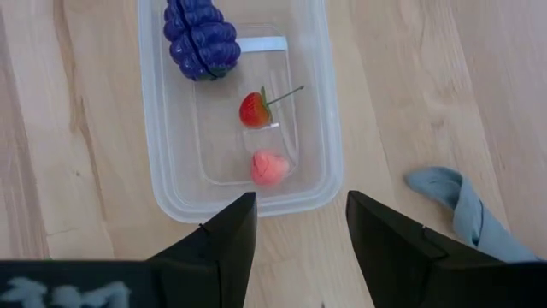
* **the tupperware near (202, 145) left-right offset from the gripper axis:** Left 69 mm
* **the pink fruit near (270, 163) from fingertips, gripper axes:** Left 14 mm, down 22 mm, forward 94 mm
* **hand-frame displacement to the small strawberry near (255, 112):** Left 26 mm, up 12 mm, forward 112 mm
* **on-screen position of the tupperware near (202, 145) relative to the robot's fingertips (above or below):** Above
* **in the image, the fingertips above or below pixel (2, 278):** Above
